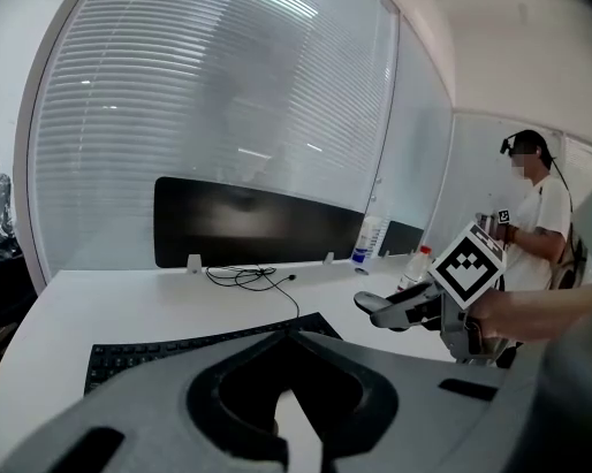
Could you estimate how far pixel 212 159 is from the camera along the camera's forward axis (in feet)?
1.361

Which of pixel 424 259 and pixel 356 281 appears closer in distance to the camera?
pixel 424 259

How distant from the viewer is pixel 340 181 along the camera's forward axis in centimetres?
68.8

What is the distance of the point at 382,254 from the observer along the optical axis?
108.2 cm

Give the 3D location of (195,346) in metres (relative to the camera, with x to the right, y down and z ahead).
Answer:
(-0.156, 0.172, 0.215)

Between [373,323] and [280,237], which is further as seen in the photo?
[280,237]

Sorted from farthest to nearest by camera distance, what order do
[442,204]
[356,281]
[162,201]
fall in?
1. [442,204]
2. [356,281]
3. [162,201]

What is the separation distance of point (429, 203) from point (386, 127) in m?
0.987

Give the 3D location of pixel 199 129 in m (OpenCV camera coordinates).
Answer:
(-0.240, -0.278, 0.371)

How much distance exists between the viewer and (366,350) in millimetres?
73

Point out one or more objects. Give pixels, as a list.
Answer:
- keyboard [182,351]

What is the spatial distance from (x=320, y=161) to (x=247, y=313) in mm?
546

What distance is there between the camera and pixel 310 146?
1.848 ft

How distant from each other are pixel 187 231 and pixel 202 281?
137mm

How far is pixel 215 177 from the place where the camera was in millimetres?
435

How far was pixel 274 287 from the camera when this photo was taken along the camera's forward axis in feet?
1.600

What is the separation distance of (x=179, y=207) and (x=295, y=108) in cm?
45.3

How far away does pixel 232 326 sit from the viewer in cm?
30.7
